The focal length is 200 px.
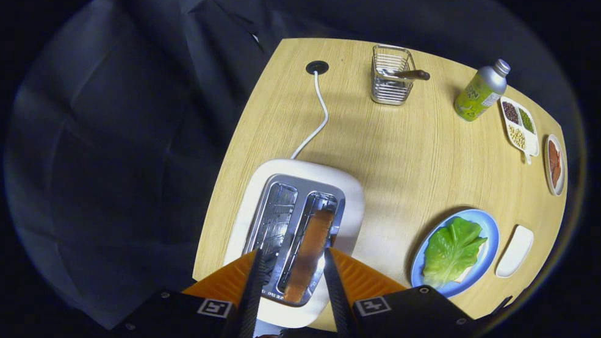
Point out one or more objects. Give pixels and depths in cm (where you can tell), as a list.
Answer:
- bread (469, 273)
- blue plate (488, 226)
- table (416, 150): 33.5 cm

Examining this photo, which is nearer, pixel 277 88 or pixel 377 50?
pixel 377 50

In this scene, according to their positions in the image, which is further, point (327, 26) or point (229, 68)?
point (229, 68)

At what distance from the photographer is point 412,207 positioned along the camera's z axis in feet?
1.025

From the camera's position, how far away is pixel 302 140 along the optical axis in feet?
1.316

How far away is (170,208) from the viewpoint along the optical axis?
0.556 metres

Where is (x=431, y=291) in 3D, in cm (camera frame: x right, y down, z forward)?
(6.4, 6.7, 6.2)

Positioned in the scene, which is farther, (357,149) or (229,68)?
(229,68)

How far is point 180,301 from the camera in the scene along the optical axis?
0.059m

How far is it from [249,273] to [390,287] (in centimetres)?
8.4

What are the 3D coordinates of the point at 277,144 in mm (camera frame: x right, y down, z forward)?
(-48, -58, 414)

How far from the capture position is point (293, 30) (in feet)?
2.079

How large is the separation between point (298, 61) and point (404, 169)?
40.8 centimetres

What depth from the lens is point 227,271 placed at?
0.106m

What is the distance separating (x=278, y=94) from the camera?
1.484 ft

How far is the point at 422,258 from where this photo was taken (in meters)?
0.270

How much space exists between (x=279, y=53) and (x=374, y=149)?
0.424 m

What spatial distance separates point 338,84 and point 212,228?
0.479 meters
